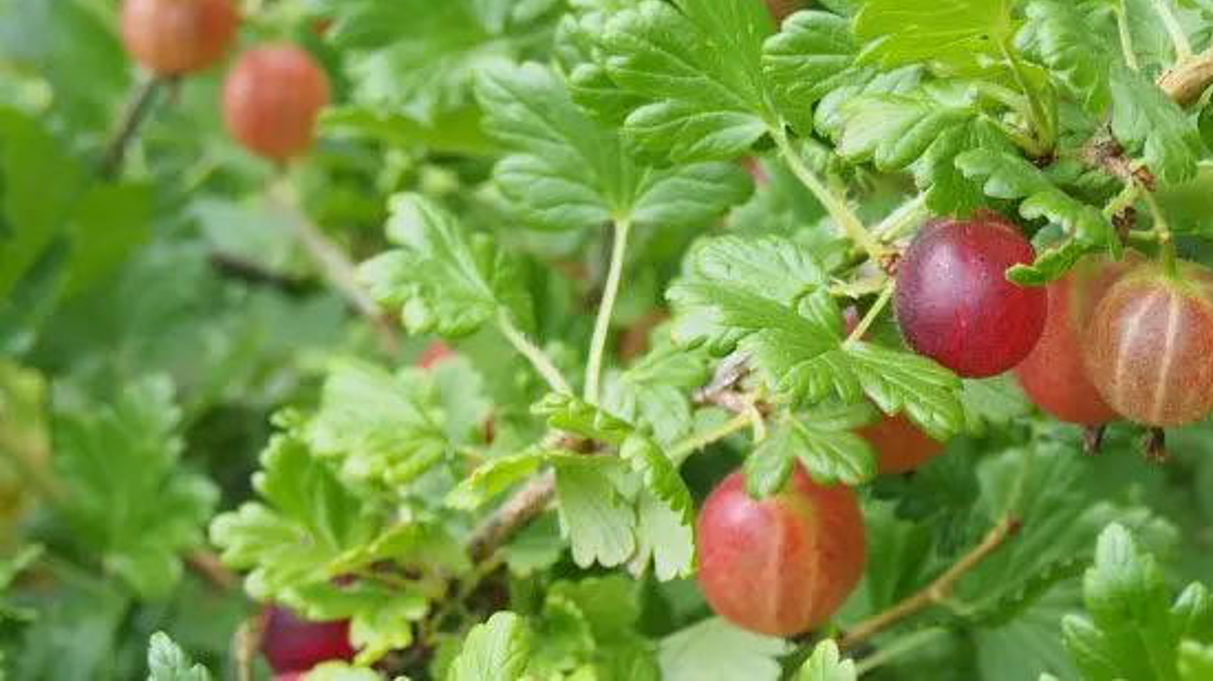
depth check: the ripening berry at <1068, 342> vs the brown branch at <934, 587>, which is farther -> The brown branch is deeper.
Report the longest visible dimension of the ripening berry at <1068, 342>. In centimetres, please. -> Around 1.6cm, longest side.
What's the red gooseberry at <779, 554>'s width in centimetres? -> Just about 1.8cm.
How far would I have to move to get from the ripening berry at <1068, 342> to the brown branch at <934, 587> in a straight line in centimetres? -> That's roughly 5.6cm.
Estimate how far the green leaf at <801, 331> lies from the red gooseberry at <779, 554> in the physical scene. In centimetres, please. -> Straight line: 3.2cm.
